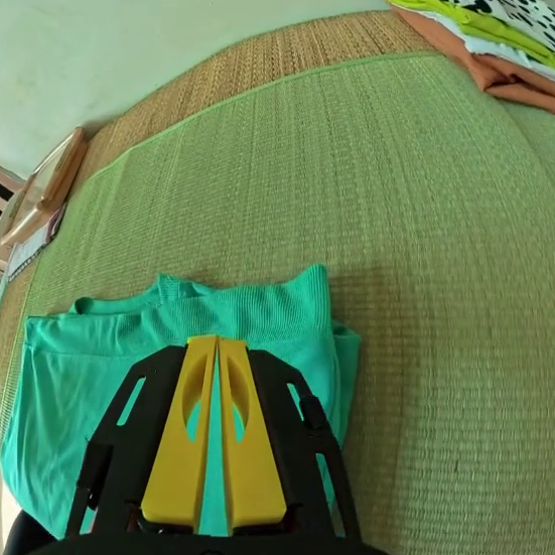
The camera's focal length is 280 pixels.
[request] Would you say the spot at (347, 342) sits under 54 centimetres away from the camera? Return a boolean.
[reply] True
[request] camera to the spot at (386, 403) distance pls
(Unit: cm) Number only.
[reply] 20.2
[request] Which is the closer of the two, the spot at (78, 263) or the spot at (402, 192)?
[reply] spot at (402, 192)
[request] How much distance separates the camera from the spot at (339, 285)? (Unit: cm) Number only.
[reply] 26.4
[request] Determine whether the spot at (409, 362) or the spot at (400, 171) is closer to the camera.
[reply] spot at (409, 362)
